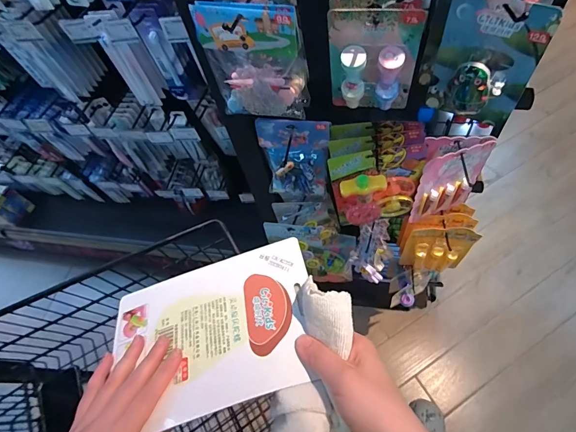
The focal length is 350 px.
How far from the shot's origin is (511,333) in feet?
4.619

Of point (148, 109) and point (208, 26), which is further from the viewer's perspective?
point (148, 109)

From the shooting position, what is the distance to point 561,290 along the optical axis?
1.464m

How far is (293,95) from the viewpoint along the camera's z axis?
1.477 ft

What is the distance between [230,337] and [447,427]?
1.310 m

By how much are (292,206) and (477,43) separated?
1.585ft

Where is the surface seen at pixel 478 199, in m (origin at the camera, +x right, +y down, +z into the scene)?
(0.952, -0.086, 1.688)

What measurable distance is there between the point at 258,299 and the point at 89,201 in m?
1.626

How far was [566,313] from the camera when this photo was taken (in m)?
1.425

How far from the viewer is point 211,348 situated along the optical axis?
336 mm

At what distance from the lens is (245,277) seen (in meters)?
0.378

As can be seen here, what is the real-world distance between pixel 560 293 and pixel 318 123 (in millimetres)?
1515

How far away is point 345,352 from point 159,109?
0.974 metres

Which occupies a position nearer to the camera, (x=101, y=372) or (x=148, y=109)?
(x=101, y=372)

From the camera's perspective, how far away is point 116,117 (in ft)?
3.439

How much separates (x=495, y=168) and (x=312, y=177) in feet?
5.325

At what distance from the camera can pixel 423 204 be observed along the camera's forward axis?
25.36 inches

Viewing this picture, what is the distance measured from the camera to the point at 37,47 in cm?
92.1

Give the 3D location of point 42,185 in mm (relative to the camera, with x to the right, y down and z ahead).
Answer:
(-1042, -134, 1555)

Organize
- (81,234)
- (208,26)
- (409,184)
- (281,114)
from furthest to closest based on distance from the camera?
(81,234) → (409,184) → (281,114) → (208,26)

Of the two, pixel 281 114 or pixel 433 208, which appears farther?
pixel 433 208

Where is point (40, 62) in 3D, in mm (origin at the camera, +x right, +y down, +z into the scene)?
(-649, -407, 949)

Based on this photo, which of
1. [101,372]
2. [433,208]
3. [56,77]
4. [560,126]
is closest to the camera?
[101,372]
